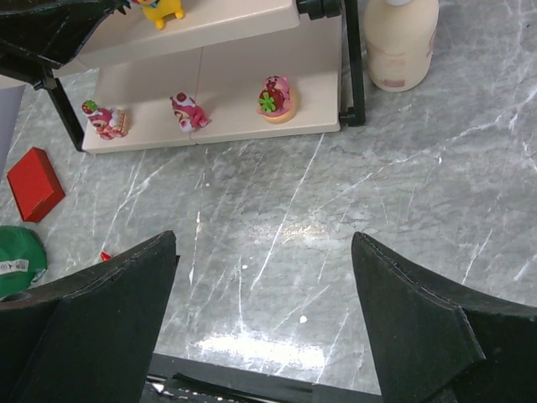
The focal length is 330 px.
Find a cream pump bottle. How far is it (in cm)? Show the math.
Position in the image: (402, 46)
Endpoints: (366, 46), (432, 46)
Span in the image = 432 − 366 = 66 px
Real span ≈ 7.3 cm
Depth = focal length × real span / span in the image = 330 × 7.3 / 66 = 36.5 cm
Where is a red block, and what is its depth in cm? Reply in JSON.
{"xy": [33, 184], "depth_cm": 62.0}
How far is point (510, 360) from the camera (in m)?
0.052
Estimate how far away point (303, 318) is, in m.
0.421
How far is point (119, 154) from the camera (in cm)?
59.5
